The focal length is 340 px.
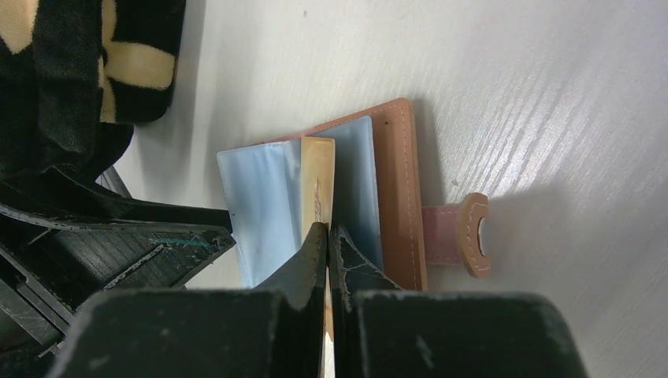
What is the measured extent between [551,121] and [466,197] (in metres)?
0.033

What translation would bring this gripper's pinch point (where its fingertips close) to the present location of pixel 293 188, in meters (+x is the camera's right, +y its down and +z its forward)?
(-0.018, -0.018, 0.022)

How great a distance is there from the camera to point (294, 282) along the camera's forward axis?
8.2cm

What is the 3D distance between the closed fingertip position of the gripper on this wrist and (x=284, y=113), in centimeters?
7.8

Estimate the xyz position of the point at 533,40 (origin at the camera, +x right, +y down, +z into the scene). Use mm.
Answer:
(60, -45, 100)

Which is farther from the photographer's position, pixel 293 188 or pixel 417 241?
pixel 293 188

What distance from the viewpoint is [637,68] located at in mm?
85

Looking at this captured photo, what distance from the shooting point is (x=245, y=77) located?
21.8 cm

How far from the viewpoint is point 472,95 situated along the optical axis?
0.115 meters

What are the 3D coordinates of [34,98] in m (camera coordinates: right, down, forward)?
(-0.211, -0.065, 0.239)

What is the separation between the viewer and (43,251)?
0.543 feet

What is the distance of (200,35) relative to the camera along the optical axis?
0.839 feet

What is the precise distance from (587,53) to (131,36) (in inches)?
11.25

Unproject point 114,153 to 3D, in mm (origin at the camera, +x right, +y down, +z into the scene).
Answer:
(-214, -36, 332)

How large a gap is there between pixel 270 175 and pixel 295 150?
25mm

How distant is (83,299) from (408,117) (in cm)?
17.8

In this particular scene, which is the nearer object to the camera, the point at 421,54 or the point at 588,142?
the point at 588,142

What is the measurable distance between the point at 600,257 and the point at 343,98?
11.3cm

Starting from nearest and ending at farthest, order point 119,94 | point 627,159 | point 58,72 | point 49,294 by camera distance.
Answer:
point 627,159, point 49,294, point 58,72, point 119,94

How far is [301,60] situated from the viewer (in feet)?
0.579

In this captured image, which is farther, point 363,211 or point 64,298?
point 64,298

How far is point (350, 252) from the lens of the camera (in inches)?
4.14

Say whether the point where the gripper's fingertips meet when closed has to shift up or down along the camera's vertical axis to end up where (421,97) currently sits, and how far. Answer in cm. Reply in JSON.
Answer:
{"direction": "up", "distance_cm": 5.2}

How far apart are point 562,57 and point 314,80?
0.107m

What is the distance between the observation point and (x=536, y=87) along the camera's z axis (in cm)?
10.1

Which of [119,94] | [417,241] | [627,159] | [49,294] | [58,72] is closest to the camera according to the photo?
[627,159]

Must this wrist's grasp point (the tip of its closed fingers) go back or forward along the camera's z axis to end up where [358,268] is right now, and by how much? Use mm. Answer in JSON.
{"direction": "back", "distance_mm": 57}
